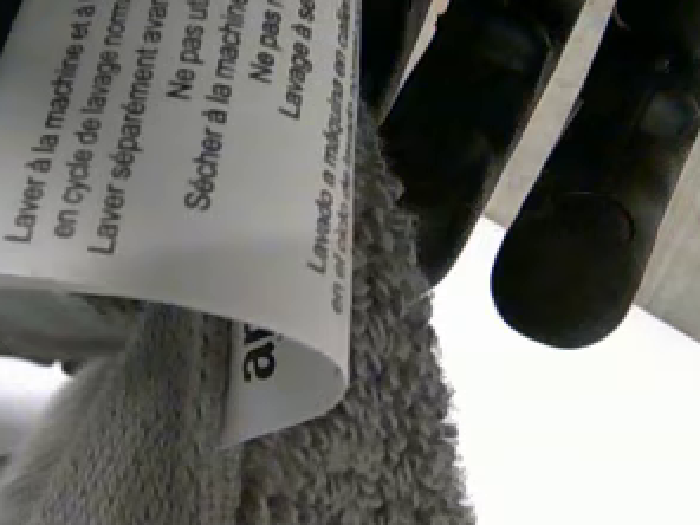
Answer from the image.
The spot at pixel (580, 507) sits 49.5 cm from the camera.
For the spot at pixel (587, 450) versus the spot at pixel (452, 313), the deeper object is the spot at pixel (452, 313).
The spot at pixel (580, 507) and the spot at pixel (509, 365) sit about 15.3 cm from each other.
